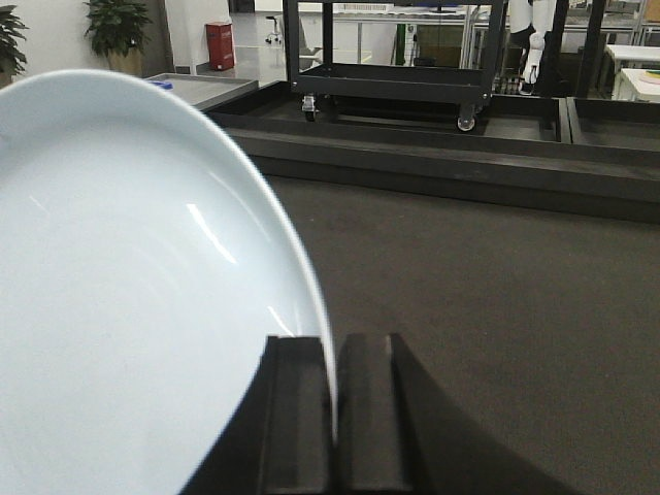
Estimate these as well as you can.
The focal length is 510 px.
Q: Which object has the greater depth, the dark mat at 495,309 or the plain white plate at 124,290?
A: the dark mat
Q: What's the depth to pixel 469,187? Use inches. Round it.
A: 39 inches
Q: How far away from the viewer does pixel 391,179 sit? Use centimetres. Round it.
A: 103 centimetres
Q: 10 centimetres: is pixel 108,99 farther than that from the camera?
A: yes
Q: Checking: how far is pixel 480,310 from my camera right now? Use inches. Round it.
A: 27 inches
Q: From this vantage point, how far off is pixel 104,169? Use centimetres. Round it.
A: 17 centimetres
